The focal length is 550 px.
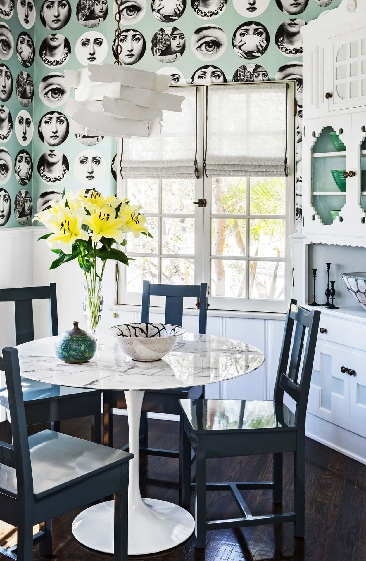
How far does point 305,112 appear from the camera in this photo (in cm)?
323

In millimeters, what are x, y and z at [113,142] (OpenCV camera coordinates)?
(-460, -917, 3668)

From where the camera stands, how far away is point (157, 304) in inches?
146

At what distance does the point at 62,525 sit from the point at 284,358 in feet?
3.95

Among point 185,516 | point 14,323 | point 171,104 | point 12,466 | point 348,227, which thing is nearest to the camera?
point 12,466

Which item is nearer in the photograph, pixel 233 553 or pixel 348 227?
pixel 233 553

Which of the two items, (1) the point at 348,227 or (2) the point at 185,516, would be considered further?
(1) the point at 348,227

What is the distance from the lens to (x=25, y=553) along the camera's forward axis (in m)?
1.58

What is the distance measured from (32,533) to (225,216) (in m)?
2.36

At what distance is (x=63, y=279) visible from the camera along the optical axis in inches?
150

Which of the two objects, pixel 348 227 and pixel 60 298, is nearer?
pixel 348 227

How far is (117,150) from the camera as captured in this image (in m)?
3.66

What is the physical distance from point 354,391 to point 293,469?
1.78 feet

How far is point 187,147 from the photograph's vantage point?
3547mm

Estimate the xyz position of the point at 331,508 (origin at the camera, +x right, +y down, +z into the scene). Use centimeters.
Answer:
(68, 104, 252)

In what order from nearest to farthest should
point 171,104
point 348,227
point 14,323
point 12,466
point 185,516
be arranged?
point 12,466 → point 171,104 → point 185,516 → point 348,227 → point 14,323

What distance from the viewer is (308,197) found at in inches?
128

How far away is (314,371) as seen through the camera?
10.7 ft

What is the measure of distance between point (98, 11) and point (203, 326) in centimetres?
222

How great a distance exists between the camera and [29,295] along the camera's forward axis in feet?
9.31

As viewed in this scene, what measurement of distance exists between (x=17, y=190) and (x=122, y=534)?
8.30 feet

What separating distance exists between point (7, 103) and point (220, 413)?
8.03 feet

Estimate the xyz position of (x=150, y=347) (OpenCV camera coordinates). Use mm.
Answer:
(-120, 252, 2061)
